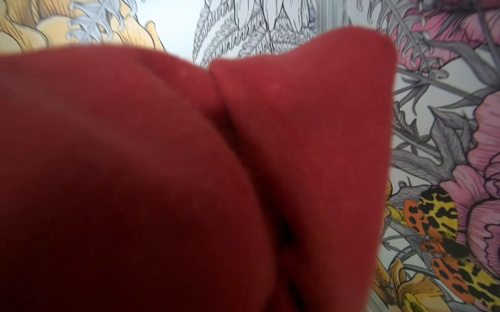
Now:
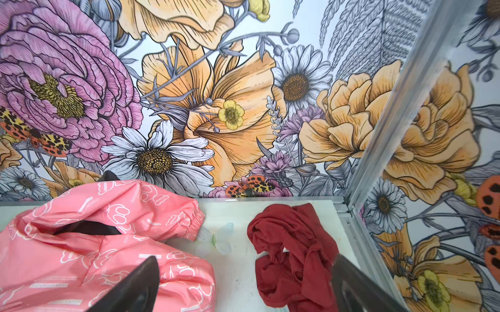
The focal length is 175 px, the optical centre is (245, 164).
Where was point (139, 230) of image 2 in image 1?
out of view
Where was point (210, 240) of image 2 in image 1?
out of view
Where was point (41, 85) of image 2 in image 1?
out of view
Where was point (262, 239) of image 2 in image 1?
out of view
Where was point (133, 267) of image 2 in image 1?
out of view
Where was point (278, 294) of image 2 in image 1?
out of view
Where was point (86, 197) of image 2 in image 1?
out of view
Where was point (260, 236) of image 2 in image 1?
out of view
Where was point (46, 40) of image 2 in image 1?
out of view
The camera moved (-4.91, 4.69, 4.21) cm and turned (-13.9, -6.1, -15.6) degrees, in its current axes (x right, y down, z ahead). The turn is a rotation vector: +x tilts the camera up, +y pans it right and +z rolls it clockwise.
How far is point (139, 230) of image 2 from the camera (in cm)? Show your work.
Same point in image 1: out of view, so can't triangulate
Depth by eye ~ 37.6 cm
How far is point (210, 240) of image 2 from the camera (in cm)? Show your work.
Same point in image 1: out of view, so can't triangulate
Depth by eye ~ 44.4 cm
